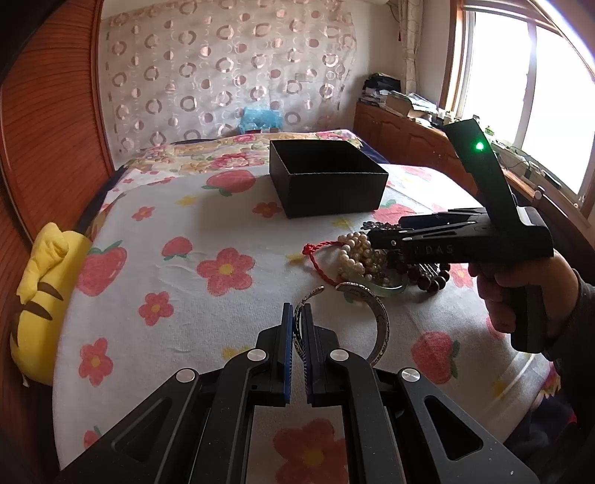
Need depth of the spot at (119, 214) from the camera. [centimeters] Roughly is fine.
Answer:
about 25 cm
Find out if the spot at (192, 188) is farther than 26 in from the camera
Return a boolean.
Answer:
false
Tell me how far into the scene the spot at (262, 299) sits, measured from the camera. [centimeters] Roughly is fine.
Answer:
about 18 cm
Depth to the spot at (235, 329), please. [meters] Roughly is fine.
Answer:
about 0.16 m
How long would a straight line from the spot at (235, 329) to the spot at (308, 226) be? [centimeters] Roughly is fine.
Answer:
about 14 cm
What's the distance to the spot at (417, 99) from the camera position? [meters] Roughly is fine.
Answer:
about 1.33 m
